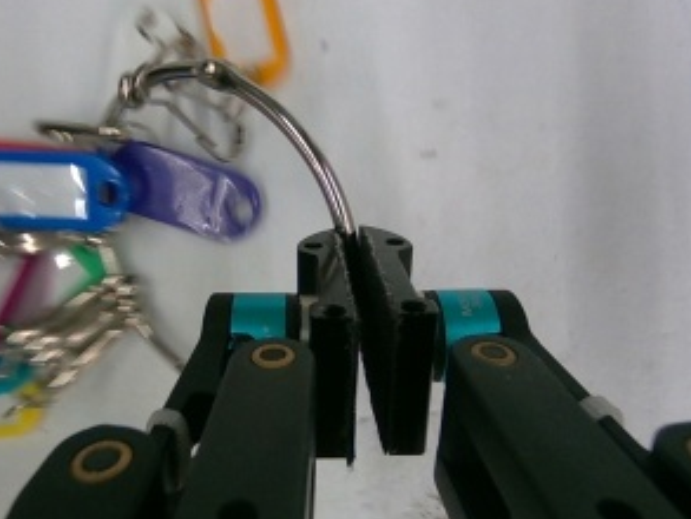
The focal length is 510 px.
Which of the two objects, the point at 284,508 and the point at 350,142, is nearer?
the point at 284,508

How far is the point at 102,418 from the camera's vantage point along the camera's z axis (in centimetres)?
15.2

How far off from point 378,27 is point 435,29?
0.016 m

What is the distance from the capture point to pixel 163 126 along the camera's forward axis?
0.150m

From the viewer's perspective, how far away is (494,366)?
0.070 metres

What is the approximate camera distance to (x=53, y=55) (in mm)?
150

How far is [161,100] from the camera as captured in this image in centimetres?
14.9

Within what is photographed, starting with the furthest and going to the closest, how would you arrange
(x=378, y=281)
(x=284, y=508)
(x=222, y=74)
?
1. (x=222, y=74)
2. (x=378, y=281)
3. (x=284, y=508)

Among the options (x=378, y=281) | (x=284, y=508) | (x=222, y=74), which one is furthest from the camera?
(x=222, y=74)

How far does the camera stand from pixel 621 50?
0.496 ft

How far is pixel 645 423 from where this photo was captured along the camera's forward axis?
15.3 centimetres

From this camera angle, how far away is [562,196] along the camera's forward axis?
0.152 m

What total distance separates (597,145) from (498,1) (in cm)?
5.0

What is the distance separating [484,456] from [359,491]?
10.2 cm

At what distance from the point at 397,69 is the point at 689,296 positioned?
10.4 cm

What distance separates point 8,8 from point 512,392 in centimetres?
17.9

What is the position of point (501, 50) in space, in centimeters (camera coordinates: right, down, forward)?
(4.4, -6.0, 15.1)

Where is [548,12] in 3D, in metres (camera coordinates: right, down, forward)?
(0.057, -0.070, 0.151)

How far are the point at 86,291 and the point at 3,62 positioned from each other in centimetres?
7.7

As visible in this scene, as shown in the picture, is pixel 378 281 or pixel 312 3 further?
pixel 312 3

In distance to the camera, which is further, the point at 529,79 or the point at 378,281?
the point at 529,79

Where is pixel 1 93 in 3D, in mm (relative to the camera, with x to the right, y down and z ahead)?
(-108, -52, 150)

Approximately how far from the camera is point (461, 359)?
0.233 feet
